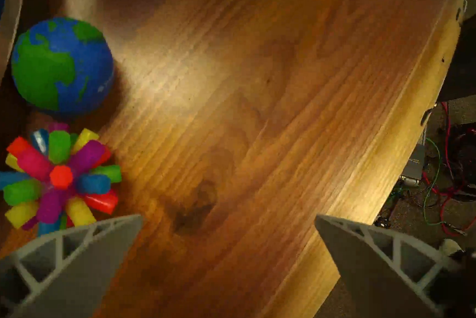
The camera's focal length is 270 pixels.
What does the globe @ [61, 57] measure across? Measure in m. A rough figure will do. 0.06 meters
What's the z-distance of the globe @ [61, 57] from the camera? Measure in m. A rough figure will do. 0.14 meters
